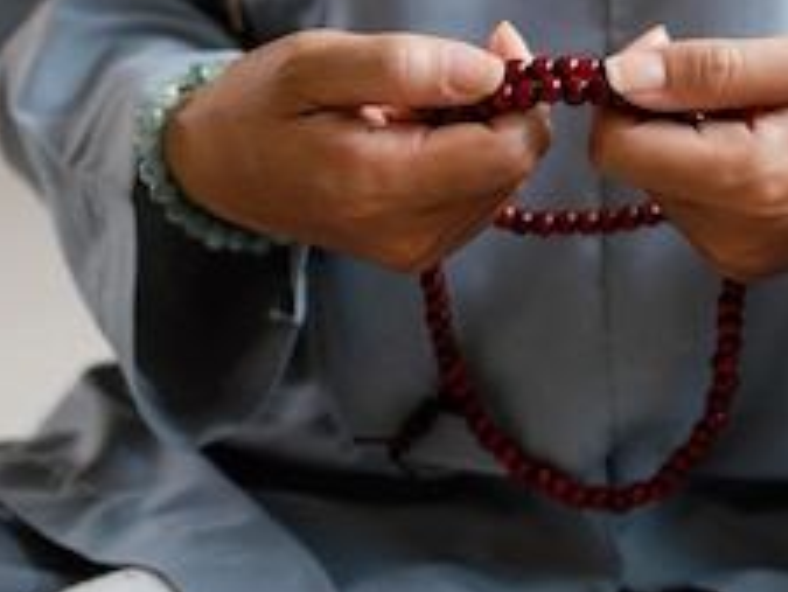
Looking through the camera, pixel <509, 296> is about 5 feet away.
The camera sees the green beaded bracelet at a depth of 4 feet.
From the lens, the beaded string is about 4 feet away.
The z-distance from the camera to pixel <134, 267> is 4 feet.
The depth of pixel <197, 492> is 5 feet.
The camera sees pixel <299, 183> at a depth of 4 feet.
